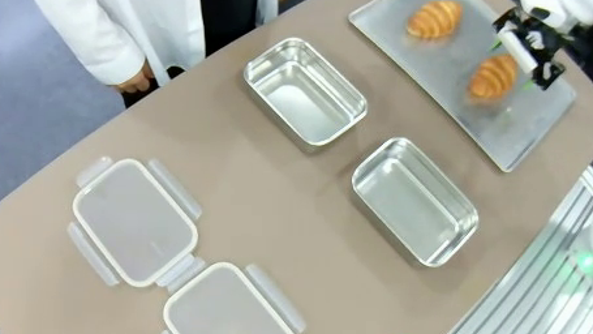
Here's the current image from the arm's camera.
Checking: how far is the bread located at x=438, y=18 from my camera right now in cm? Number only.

78.4

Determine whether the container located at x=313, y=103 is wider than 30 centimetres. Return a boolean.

false

